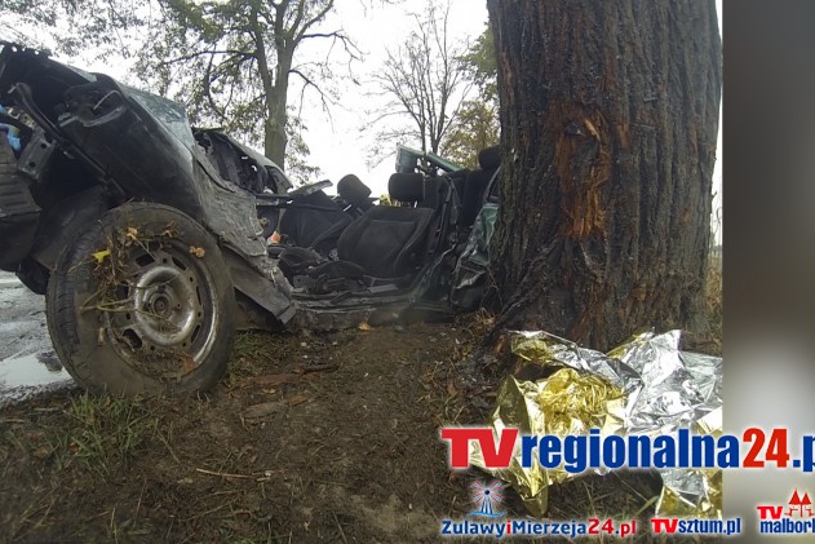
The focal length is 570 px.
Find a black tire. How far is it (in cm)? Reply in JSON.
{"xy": [142, 304], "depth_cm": 186.1}
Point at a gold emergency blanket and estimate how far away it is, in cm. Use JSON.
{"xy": [612, 408], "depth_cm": 152.4}
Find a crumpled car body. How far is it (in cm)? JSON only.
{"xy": [233, 200], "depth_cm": 248.6}
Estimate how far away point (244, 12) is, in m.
2.606
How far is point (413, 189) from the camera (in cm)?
346.8
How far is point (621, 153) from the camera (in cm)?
178.9
